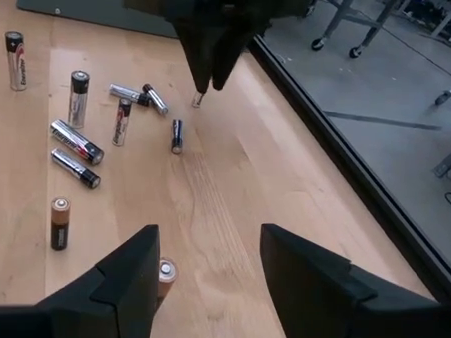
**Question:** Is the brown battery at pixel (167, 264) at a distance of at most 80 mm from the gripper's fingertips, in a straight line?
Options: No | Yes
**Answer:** Yes

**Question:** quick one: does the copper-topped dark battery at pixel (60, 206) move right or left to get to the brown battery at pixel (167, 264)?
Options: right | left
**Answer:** right

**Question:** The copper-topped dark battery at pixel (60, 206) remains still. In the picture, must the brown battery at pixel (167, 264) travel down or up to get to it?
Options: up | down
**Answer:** up

